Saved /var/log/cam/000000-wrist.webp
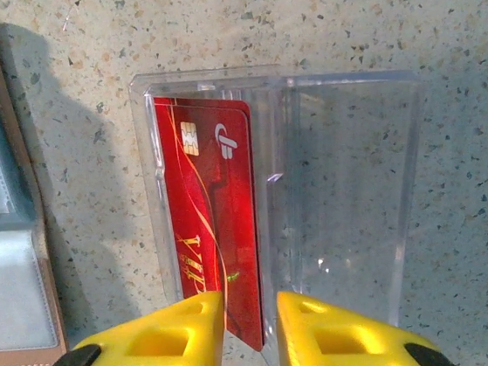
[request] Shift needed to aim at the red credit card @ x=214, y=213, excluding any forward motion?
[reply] Left 12 millimeters, then up 12 millimeters
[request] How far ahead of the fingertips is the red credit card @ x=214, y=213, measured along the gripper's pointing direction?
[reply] About 30 millimeters
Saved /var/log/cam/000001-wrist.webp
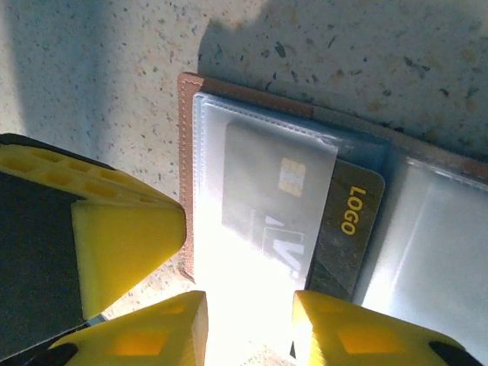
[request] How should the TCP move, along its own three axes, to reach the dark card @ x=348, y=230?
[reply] Right 28 millimeters, then up 17 millimeters, then forward 13 millimeters
